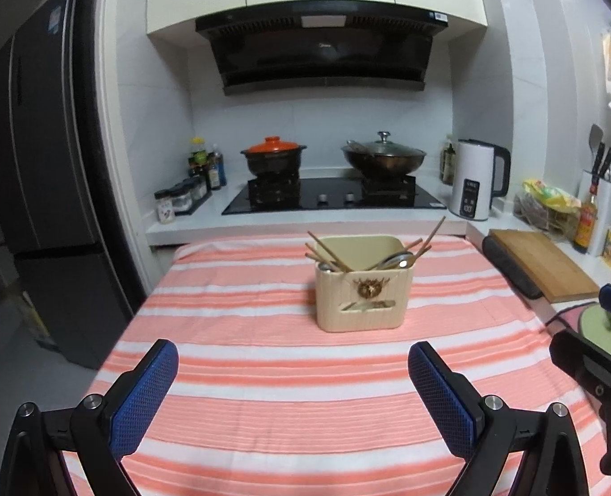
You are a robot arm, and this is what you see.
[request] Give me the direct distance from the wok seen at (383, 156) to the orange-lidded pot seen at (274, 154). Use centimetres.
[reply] 37.2 centimetres
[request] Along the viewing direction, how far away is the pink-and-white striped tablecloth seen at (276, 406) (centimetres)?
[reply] 33.3 centimetres
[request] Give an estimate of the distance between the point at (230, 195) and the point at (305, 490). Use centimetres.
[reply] 103.2 centimetres
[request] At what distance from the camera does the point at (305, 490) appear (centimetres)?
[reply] 22.2 centimetres
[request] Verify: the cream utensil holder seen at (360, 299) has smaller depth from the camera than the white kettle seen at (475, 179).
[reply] yes
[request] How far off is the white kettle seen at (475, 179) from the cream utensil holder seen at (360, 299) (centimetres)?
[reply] 58.0 centimetres
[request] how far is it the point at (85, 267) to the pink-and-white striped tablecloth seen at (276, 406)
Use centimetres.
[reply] 91.9 centimetres
